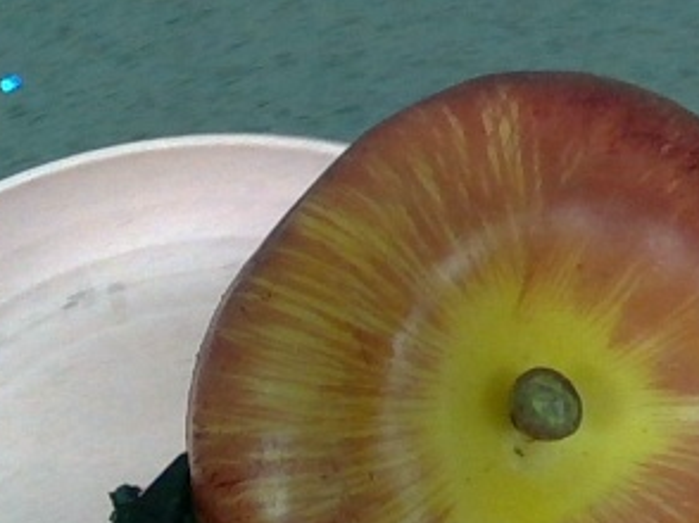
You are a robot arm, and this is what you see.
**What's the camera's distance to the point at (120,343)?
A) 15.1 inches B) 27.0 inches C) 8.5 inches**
C

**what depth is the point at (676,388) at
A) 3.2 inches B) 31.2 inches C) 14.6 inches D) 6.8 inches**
A

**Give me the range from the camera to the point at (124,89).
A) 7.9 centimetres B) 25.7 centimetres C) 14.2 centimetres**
B

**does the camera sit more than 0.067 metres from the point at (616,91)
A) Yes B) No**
A

